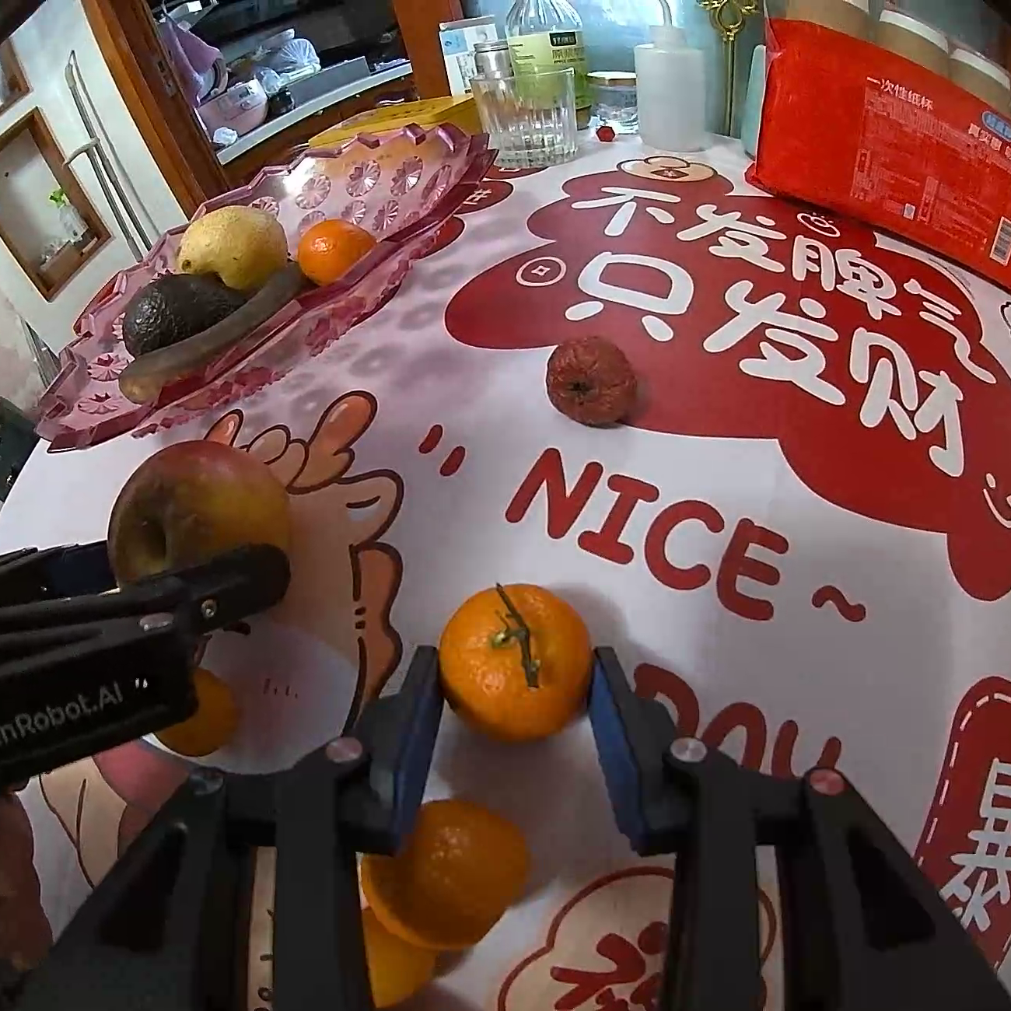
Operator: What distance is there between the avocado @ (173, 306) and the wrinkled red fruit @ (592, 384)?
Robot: 22.1 cm
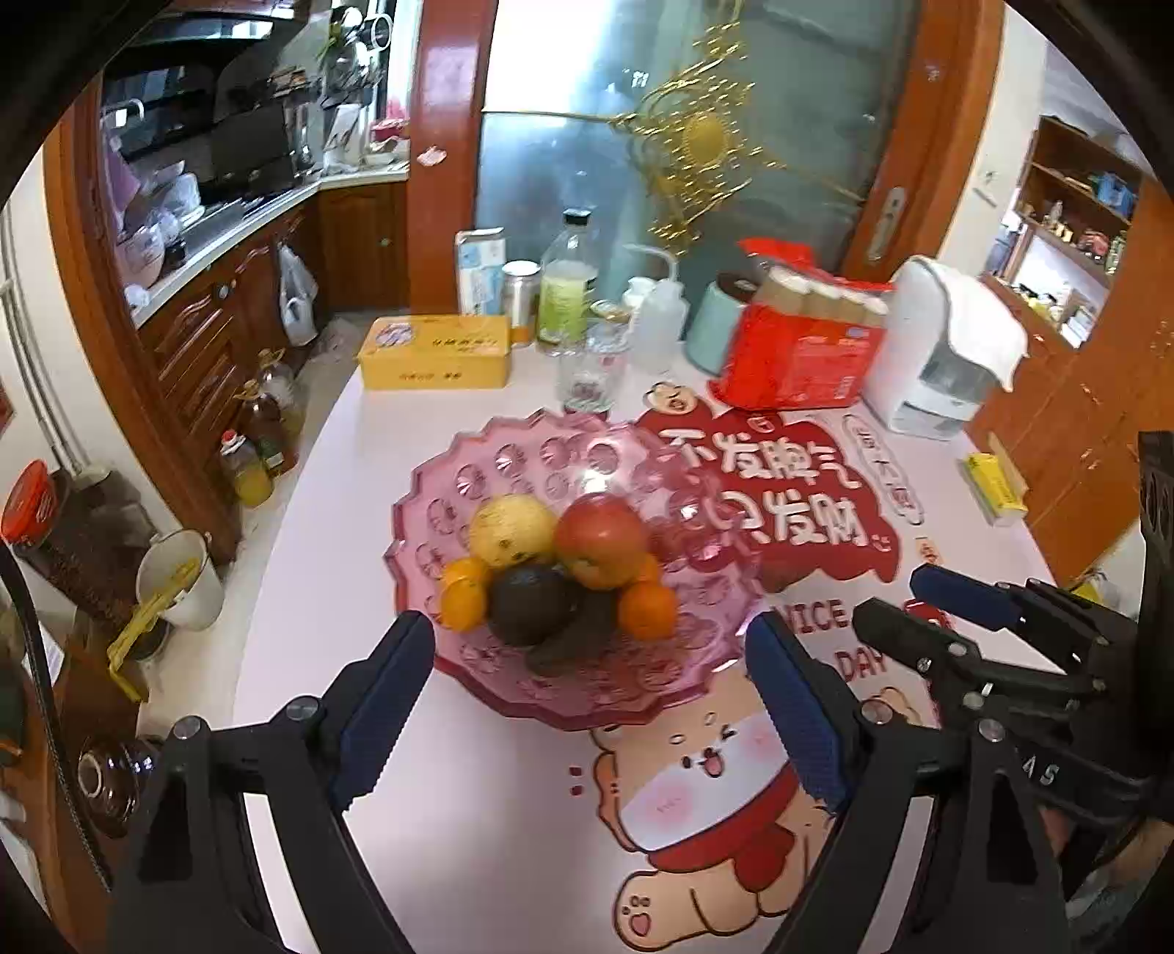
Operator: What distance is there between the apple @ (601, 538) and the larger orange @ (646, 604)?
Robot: 5.8 cm
